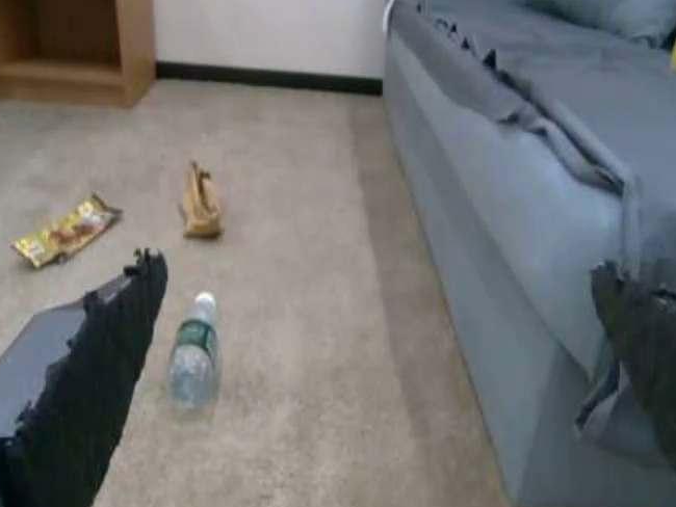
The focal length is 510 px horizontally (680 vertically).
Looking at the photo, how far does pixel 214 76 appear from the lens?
6.068ft

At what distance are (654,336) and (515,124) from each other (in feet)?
1.70

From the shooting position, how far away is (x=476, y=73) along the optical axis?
744 millimetres

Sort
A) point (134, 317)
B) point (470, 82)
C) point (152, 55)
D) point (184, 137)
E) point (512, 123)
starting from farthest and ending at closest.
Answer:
1. point (152, 55)
2. point (184, 137)
3. point (470, 82)
4. point (512, 123)
5. point (134, 317)

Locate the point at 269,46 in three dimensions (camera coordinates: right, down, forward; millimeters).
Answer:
(-245, -557, 1824)

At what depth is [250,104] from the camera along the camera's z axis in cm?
167.8

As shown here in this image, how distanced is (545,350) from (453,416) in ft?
0.69

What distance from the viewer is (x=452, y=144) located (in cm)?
78.7

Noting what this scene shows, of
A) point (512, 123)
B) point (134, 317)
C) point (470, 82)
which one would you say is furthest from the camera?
point (470, 82)

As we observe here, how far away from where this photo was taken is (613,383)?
1.399 feet

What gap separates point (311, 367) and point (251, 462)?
169 mm

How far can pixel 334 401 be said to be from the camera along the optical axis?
696 millimetres

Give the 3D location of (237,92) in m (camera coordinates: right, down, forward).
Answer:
(-0.350, -0.418, 1.766)

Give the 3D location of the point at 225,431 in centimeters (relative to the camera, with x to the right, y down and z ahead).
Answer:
(-14.4, 17.1, 63.7)

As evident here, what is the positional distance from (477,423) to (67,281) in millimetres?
687

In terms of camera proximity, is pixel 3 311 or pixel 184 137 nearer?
pixel 3 311

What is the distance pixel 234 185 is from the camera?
47.15 inches

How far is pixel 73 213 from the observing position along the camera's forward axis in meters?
1.01

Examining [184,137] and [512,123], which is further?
[184,137]

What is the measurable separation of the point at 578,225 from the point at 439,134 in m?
0.45

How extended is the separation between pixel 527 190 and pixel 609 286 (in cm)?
43.5

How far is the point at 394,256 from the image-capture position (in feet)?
3.32

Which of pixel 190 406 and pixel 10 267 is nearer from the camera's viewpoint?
pixel 190 406
